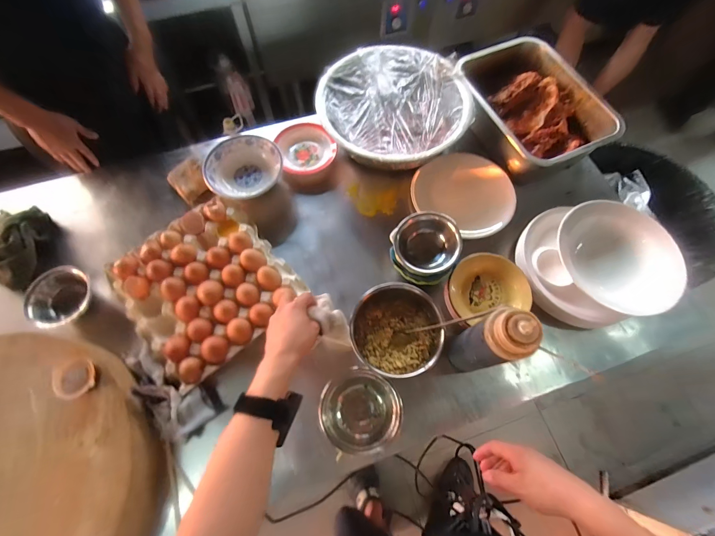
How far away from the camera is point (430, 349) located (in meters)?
0.579

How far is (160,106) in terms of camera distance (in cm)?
103.6

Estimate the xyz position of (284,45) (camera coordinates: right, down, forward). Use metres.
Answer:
(-0.340, -1.031, 1.506)

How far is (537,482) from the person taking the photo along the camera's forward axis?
39.3 centimetres

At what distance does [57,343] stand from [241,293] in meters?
0.353

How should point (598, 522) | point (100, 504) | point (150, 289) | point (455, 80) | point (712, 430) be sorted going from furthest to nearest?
point (712, 430), point (455, 80), point (150, 289), point (100, 504), point (598, 522)

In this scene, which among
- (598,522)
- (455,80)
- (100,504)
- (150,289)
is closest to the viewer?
(598,522)

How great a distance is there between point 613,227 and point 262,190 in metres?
0.743

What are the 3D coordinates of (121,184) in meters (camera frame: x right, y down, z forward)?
(-0.587, -0.207, 0.809)

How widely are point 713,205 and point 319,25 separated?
167.3 cm

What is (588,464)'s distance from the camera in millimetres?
1349

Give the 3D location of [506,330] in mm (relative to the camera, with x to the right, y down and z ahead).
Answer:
(192, 81, 419)

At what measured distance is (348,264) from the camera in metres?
0.719

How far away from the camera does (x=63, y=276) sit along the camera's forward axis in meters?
0.671

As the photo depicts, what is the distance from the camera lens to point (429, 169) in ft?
2.544

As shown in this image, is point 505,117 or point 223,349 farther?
point 505,117

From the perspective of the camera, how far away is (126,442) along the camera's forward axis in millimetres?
497

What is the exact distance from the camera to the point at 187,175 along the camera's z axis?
0.773 m

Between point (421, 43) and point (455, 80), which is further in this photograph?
point (421, 43)

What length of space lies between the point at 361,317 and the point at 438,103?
0.538 metres

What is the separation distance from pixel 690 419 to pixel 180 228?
2034 mm

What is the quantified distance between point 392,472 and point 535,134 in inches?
46.13

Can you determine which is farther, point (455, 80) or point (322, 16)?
point (322, 16)
